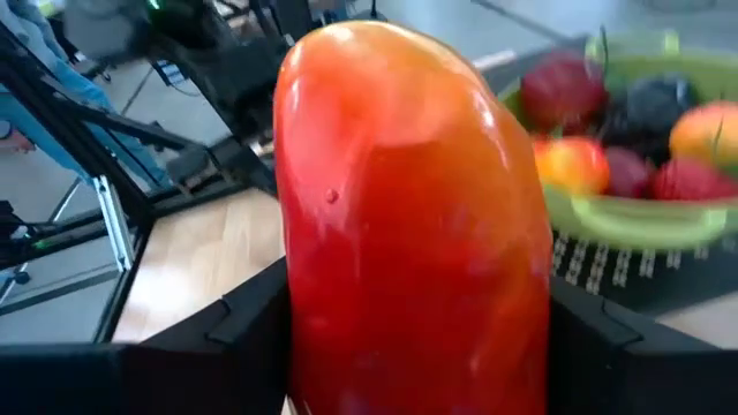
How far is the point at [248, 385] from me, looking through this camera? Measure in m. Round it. 0.07
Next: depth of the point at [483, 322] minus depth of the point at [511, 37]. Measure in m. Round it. -2.70
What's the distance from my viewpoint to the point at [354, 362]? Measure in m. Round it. 0.07
